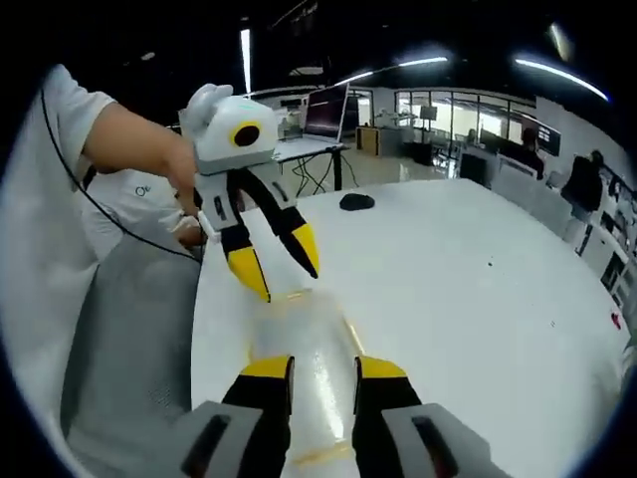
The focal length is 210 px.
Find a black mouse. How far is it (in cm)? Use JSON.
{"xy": [352, 201], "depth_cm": 57.0}
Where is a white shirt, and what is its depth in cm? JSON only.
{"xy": [151, 191], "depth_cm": 61.9}
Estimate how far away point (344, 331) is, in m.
0.28
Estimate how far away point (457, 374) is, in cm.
19.5
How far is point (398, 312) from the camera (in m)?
0.29
